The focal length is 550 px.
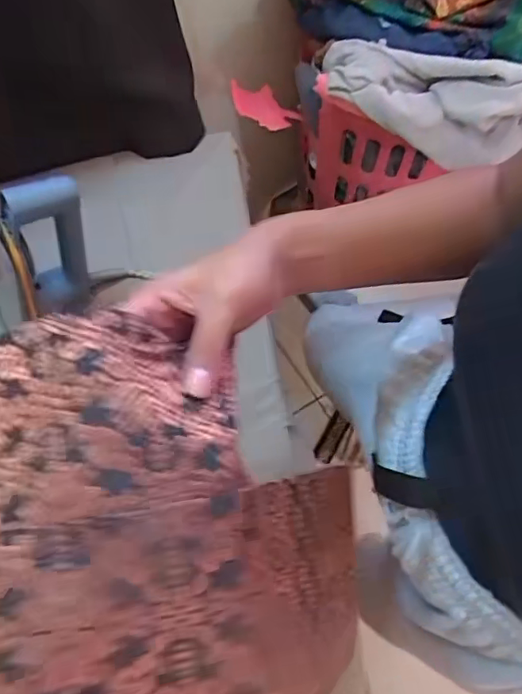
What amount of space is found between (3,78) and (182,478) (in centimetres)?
46.7

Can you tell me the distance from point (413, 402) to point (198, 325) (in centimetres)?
22.8

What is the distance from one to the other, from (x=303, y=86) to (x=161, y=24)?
21.5 centimetres

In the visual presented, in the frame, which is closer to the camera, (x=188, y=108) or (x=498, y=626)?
(x=498, y=626)

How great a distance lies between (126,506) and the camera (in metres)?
0.252

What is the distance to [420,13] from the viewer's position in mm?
622

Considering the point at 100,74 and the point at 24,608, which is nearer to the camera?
the point at 24,608

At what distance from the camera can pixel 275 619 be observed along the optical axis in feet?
0.885

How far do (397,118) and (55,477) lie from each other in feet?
1.691

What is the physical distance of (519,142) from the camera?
0.584 metres

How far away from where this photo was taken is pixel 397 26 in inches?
24.58

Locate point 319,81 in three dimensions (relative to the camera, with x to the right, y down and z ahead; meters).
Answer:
(0.064, -0.291, 0.615)

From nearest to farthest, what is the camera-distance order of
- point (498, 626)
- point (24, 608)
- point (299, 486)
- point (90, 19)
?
point (24, 608) < point (299, 486) < point (498, 626) < point (90, 19)

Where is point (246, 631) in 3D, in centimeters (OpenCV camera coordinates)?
(-0.7, 13.4, 25.2)

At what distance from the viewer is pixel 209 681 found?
0.801 ft

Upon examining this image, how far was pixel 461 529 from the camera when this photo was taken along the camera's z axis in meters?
0.367

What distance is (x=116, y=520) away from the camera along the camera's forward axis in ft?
0.819

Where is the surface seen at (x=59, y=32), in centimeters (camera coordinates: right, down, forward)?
(-18.8, -29.3, 52.6)

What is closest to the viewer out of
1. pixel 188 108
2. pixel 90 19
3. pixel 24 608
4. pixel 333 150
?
pixel 24 608

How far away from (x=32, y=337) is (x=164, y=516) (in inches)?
4.62

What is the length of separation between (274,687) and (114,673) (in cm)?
7.8

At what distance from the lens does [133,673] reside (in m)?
0.240

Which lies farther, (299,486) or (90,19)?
(90,19)
